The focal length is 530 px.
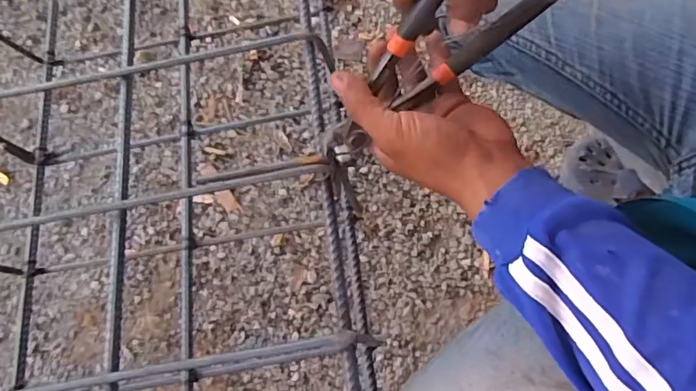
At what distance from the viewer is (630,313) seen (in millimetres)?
262

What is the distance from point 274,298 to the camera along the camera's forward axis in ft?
2.21

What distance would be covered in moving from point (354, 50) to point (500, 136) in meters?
0.47

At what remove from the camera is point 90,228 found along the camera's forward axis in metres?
0.74

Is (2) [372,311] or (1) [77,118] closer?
(2) [372,311]

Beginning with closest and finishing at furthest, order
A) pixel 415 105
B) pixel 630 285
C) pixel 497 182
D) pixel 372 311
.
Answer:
1. pixel 630 285
2. pixel 497 182
3. pixel 415 105
4. pixel 372 311

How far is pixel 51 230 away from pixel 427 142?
608 mm

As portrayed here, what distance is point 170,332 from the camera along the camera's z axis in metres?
0.68

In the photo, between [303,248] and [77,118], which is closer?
[303,248]

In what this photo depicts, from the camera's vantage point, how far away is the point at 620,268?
272 mm

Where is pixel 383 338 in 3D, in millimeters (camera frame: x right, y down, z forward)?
(44, 171, 641)

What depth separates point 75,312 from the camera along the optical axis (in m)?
0.70

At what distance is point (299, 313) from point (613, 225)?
441 mm

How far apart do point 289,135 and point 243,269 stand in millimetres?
191

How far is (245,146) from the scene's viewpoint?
0.76 meters

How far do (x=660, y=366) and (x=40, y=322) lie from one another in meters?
0.71

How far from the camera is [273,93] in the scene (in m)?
0.77

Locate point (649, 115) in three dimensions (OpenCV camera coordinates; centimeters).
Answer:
(24.0, -6.4, 40.2)

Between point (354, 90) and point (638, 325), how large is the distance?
21.6 centimetres

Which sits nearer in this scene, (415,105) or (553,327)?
(553,327)

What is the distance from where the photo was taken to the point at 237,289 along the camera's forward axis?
0.69 m

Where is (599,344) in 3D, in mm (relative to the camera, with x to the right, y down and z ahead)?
(132, 78, 271)

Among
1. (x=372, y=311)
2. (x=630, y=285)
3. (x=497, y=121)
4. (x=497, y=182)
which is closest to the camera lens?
(x=630, y=285)
